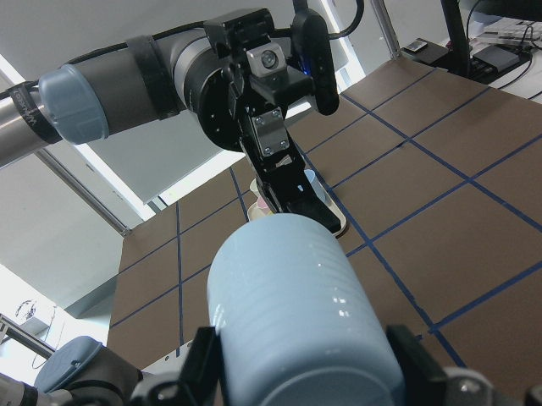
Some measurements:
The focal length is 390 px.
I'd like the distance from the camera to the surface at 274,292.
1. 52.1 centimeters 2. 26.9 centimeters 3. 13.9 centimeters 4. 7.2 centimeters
3
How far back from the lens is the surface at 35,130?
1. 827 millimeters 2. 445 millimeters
2
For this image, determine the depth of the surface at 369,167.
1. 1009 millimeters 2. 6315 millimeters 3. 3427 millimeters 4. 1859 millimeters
1
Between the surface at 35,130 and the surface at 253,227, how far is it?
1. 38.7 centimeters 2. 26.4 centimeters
1
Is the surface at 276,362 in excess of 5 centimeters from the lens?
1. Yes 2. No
1
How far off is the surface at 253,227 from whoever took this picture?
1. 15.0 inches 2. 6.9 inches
2
